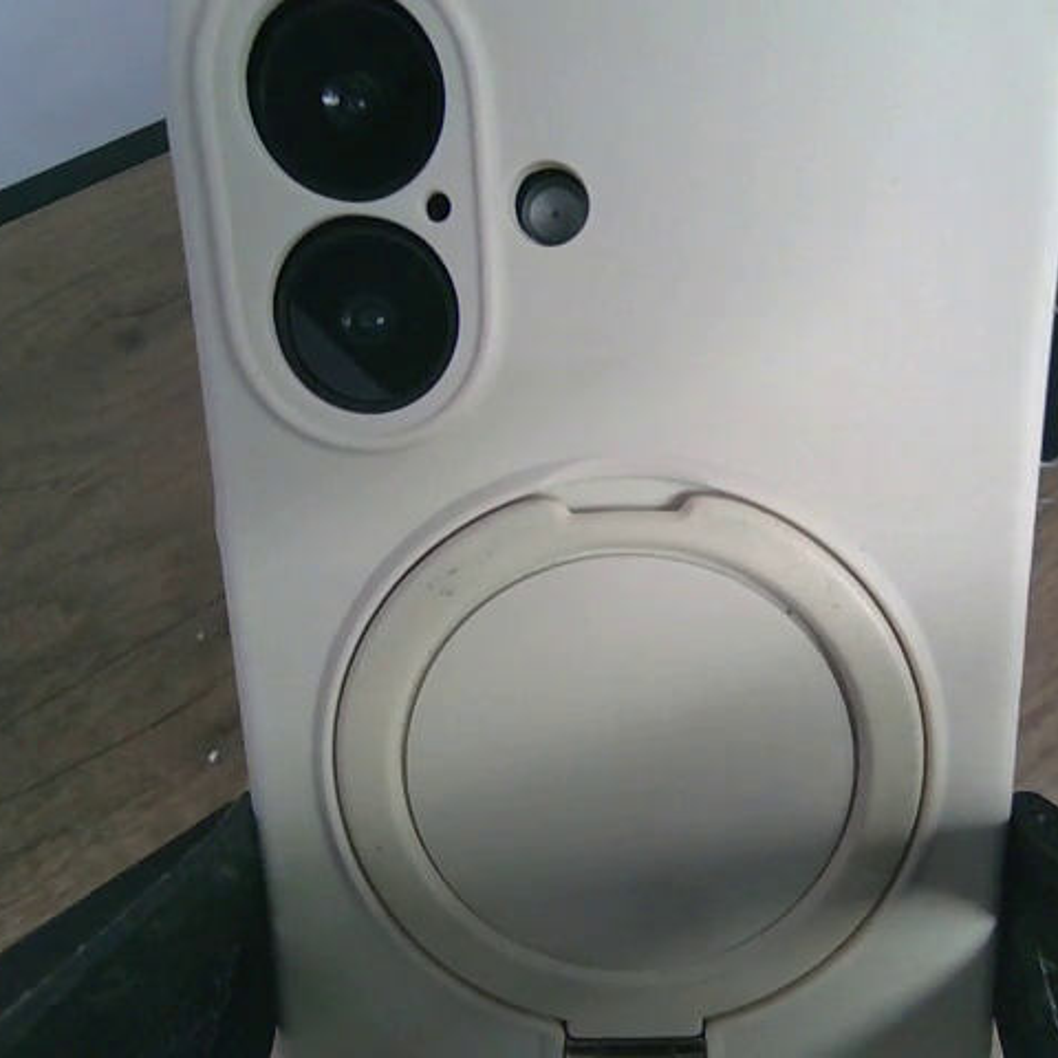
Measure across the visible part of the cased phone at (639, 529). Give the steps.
Real size ≈ 7.0 cm
Endpoints: (219, 529), (1030, 529)
Size in pixels = 1030 - 219 = 811 px
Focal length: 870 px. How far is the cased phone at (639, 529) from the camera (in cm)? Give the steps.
Depth = focal length · real size / size in pixels = 870 · 7.0 / 811 = 7.5 cm
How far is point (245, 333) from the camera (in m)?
0.07
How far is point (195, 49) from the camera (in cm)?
6.4
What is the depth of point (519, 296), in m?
0.07
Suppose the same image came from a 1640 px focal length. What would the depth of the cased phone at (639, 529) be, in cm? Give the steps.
Depth = focal length · real size / size in pixels = 1640 · 7.0 / 811 = 14.2 cm
